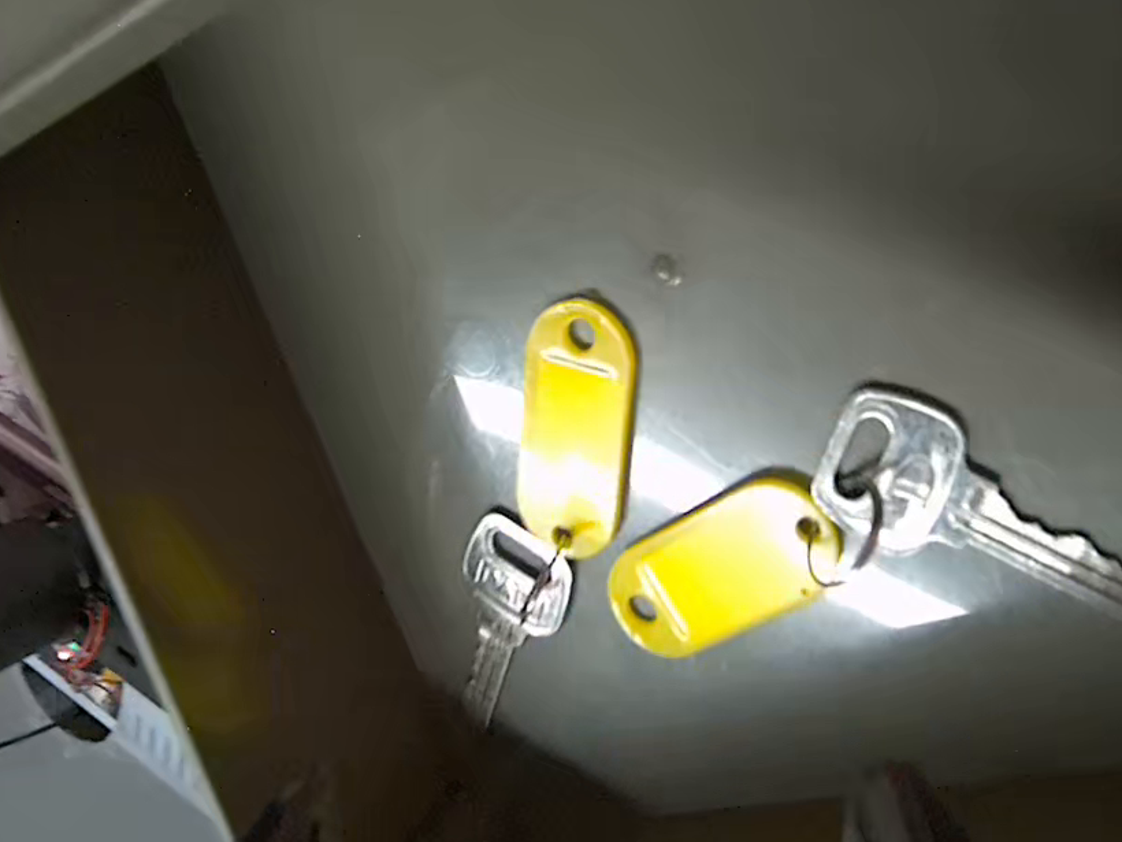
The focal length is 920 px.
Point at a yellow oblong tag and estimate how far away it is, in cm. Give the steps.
Pixel: (724, 568)
Endpoints: (694, 510), (753, 627)
Size in the image = sqrt((753 - 694)^2 + (627 - 510)^2) = 131 px
Real size: about 2.3 cm
Distance from the camera = focal length * real size / size in the image = 920 * 2.3 / 131 = 16.2 cm
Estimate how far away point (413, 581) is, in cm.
20.4
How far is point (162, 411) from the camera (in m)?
0.178
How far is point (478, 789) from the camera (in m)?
0.206
